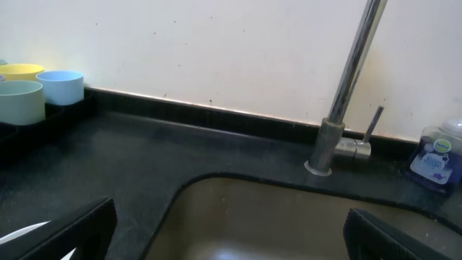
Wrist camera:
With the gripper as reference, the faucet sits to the right.
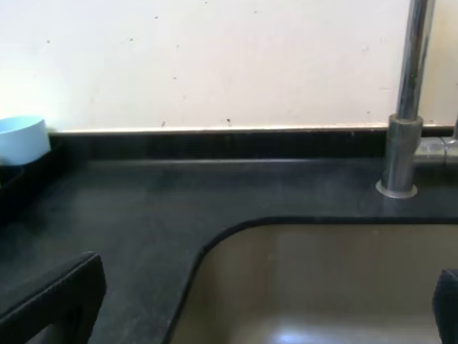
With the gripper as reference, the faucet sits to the right.
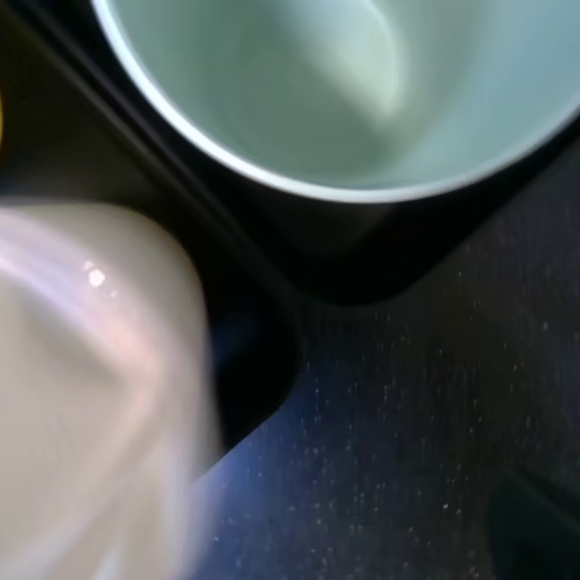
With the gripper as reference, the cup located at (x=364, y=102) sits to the right.
